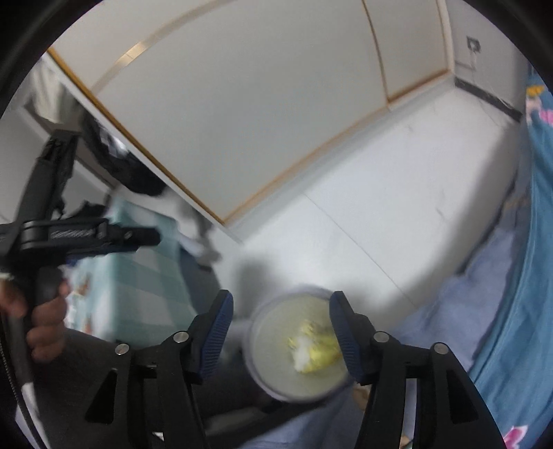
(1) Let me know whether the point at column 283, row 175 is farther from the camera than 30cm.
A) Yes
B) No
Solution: A
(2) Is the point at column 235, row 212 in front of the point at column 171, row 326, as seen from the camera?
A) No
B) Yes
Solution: A
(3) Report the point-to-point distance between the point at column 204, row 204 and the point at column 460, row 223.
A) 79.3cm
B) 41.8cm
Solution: A
